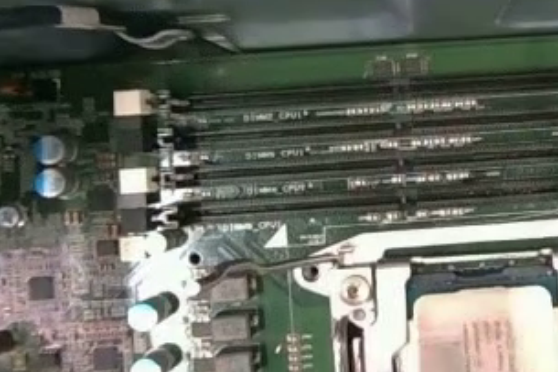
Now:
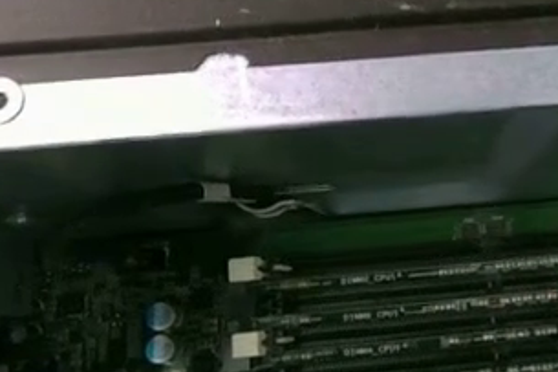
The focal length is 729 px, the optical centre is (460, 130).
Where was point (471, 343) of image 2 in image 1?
[379, 185]
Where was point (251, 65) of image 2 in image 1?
moved
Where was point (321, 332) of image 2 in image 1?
[220, 170]
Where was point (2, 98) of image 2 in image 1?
out of view
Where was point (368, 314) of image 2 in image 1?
[272, 153]
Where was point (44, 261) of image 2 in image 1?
out of view
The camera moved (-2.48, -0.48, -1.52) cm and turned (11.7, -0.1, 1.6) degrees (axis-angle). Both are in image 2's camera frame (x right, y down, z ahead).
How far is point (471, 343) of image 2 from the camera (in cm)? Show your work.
Same point in image 1: (379, 185)
Lens distortion: small
Without the rotation = (379, 185) rotated by (-11.7, 0.1, -1.6) degrees = (381, 342)
Shift in x = 381 - 471 = -90 px
Pixels from centre = 381 - 460 = -79 px
Depth = (focal length * move right - pixels from centre * move ahead) / shift = (729 * (-2.48) - (-79) * (-1.52)) / (-90) = (-1807.92 - 120.08) / (-90) = -1928 / (-90) = 21.4 cm
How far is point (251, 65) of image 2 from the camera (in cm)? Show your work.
Same point in image 1: it moved, so can't triangulate
Estimated depth: about 7.6 cm
